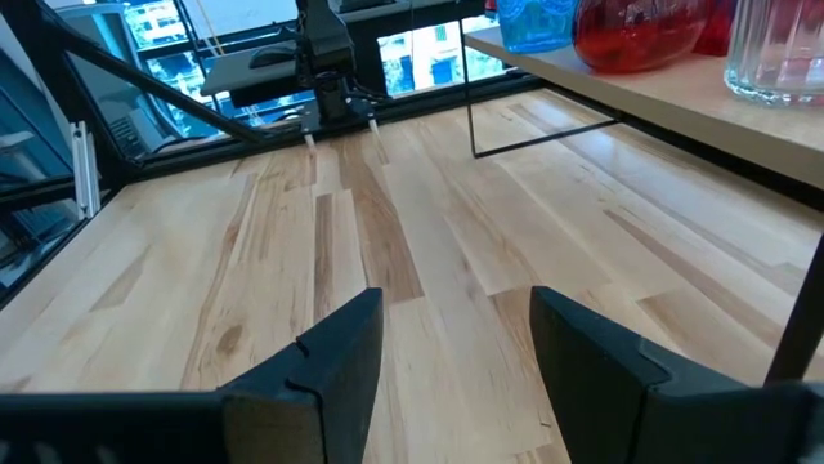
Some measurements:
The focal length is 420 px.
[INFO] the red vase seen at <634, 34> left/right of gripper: right
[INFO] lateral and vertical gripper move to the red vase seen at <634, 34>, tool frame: right: 9.9 cm, up: 7.6 cm
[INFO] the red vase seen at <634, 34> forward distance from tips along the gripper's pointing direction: 14.0 cm
